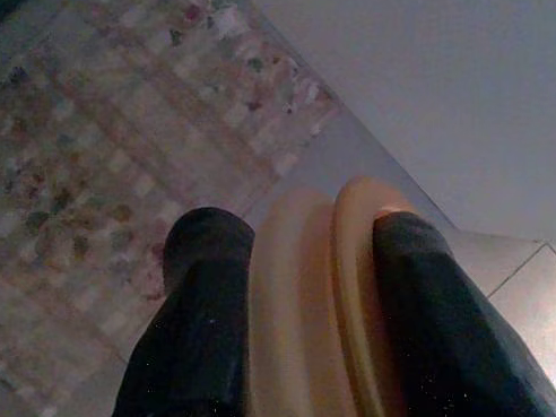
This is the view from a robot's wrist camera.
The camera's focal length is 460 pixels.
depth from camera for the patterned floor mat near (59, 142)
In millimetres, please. 671
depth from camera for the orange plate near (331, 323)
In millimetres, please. 65
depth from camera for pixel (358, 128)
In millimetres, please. 690
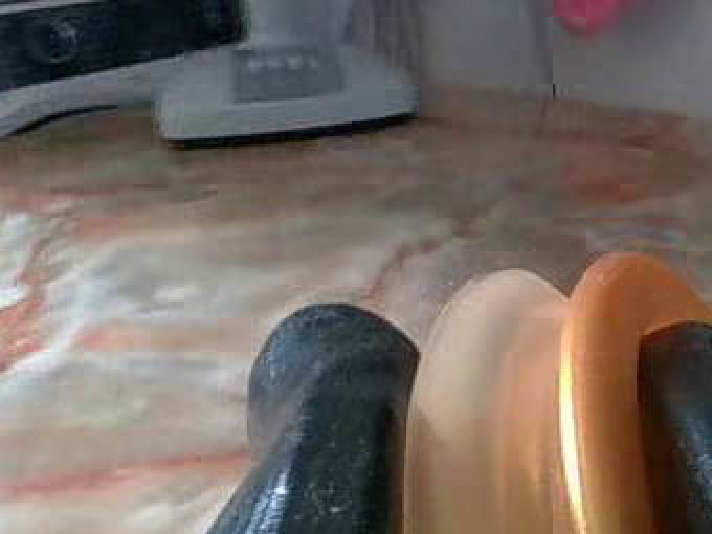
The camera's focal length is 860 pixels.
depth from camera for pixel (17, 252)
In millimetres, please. 573
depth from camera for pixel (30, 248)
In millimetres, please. 575
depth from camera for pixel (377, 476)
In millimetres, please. 70
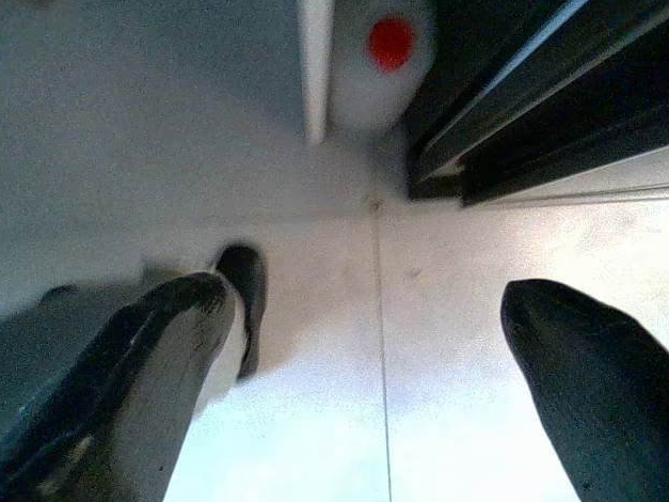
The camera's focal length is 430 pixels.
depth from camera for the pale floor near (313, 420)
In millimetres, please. 629
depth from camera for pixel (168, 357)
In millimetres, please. 72
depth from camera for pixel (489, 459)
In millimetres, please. 653
